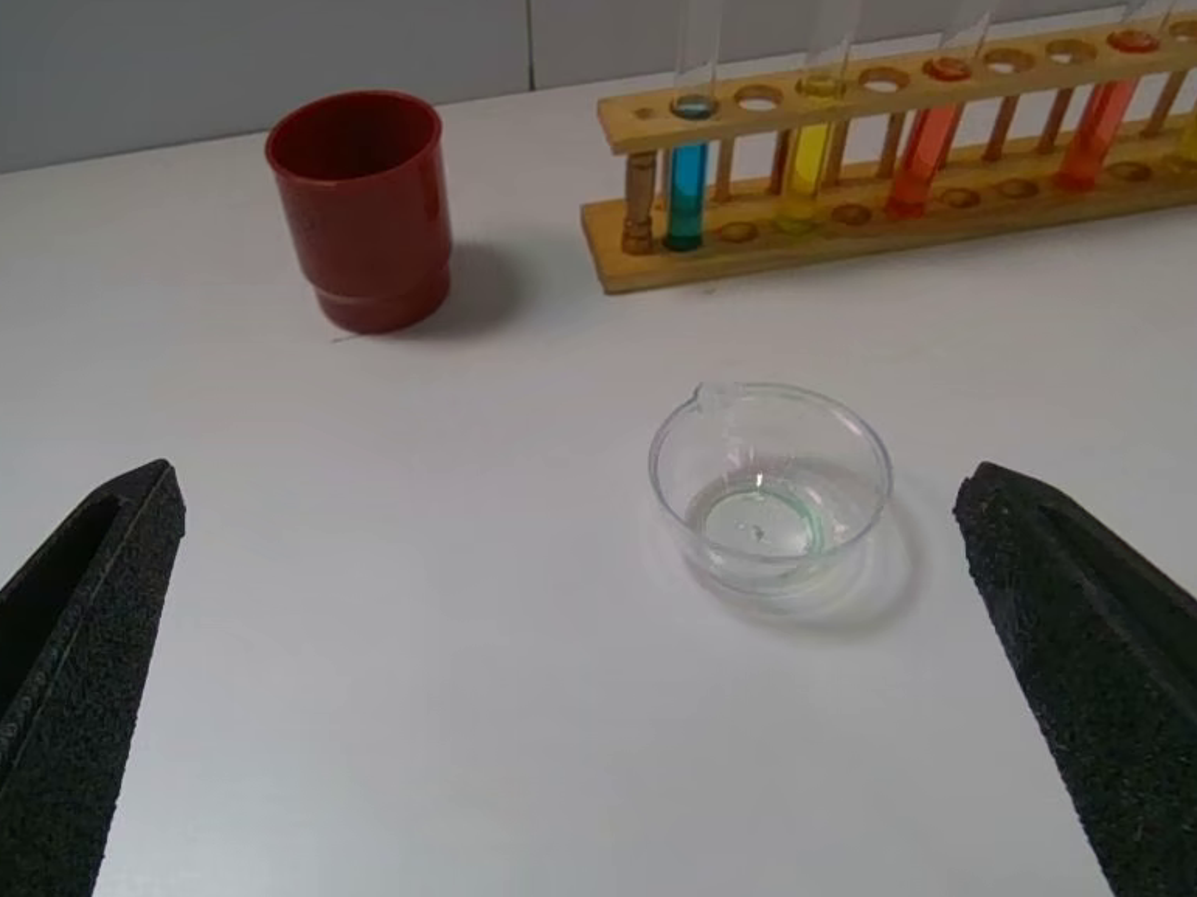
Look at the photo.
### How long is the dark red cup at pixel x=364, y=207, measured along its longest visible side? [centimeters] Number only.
11.6

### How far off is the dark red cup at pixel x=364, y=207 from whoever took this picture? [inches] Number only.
17.4

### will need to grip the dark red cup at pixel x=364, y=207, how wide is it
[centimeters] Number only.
7.6

